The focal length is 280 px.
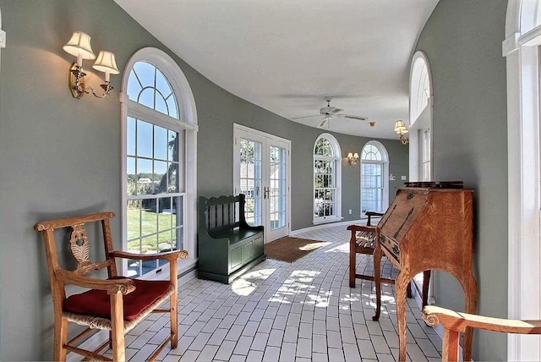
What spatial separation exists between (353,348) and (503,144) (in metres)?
1.64

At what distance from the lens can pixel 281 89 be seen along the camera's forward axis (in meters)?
4.34

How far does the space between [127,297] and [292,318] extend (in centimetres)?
140

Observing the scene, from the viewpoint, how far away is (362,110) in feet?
18.4

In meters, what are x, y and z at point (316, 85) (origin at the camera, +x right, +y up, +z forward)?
(0.67, 1.40, 4.12)

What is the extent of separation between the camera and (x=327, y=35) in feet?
8.85

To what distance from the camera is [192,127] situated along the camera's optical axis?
346 centimetres

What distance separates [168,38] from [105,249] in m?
2.06

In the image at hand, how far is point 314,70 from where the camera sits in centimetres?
358

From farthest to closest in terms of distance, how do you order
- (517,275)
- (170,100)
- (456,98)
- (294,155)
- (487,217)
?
(294,155) > (170,100) > (456,98) > (487,217) > (517,275)

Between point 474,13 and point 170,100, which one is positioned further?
point 170,100

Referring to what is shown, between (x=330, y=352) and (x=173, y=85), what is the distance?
3.08 m

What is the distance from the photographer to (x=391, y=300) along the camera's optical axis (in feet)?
9.57

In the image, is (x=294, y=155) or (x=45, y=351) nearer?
(x=45, y=351)

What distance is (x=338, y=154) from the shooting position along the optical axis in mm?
8000

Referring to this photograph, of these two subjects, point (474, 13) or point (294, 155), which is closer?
point (474, 13)

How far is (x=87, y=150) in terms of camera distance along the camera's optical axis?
2023 millimetres

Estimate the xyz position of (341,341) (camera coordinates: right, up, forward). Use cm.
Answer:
(54, -122, 216)

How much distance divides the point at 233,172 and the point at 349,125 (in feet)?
12.0

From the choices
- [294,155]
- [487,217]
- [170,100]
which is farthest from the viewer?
[294,155]

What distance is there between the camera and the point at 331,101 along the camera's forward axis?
495cm

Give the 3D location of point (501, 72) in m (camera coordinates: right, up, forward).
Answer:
(1.17, 0.55, 1.44)

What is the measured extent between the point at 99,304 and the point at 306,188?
5.75 m
